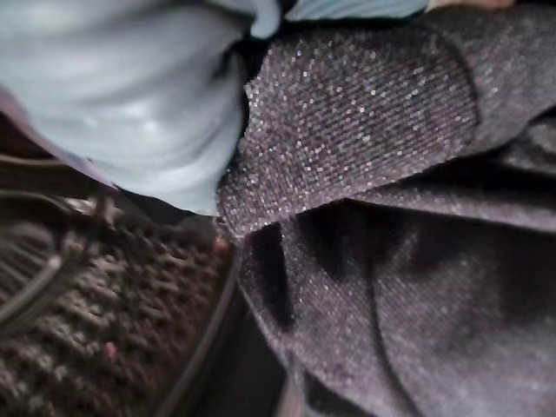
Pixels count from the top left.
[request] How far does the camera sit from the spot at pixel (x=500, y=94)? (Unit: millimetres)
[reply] 64 mm.
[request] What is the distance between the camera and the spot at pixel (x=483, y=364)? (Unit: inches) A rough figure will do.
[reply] 3 in.
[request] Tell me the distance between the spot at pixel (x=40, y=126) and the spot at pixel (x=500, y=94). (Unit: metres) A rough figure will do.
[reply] 0.11 m.
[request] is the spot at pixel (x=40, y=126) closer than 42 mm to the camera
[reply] No.
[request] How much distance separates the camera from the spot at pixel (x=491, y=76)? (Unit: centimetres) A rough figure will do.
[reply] 6 cm.
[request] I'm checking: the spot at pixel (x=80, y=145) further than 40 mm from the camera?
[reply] Yes.
